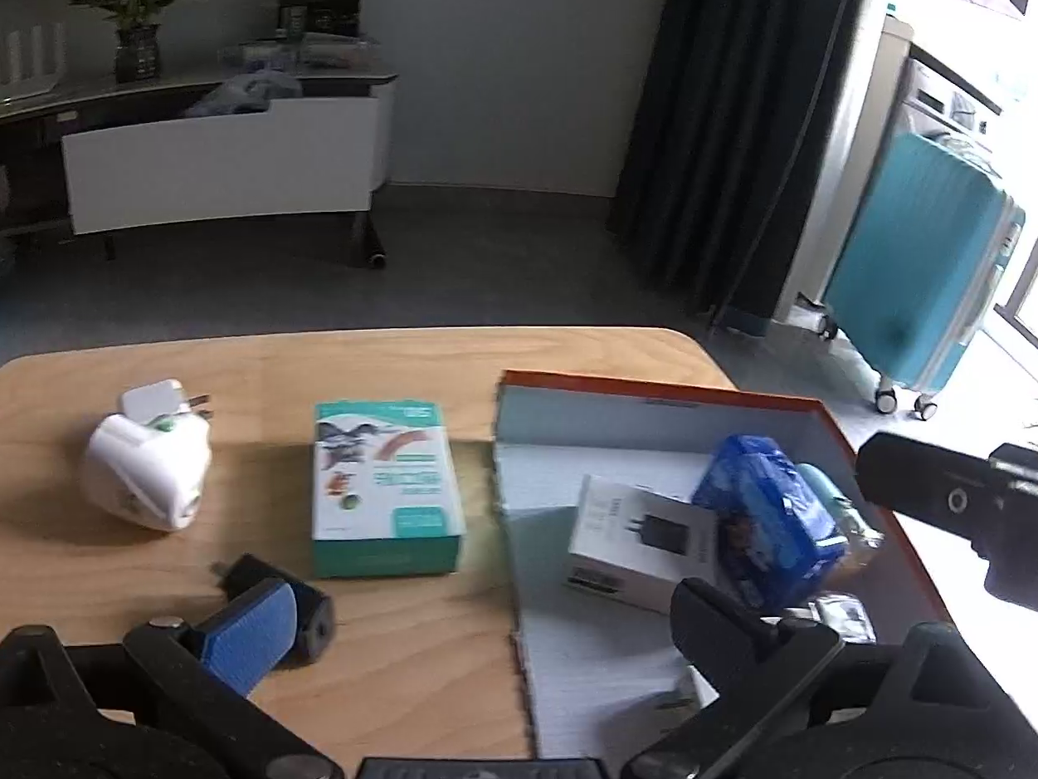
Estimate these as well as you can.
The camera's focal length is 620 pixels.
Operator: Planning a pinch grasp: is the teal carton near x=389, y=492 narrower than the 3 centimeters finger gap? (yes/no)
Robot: No
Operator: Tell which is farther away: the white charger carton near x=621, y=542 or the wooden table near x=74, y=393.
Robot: Probably the wooden table.
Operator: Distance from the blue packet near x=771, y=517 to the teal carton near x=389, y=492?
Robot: Approximately 18.6 centimeters.
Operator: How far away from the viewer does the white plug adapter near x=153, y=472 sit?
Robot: Roughly 26.1 centimeters.
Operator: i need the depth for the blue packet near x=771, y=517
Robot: About 28.3 centimeters.
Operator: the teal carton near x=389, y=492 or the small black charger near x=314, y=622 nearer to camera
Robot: That would be the small black charger.
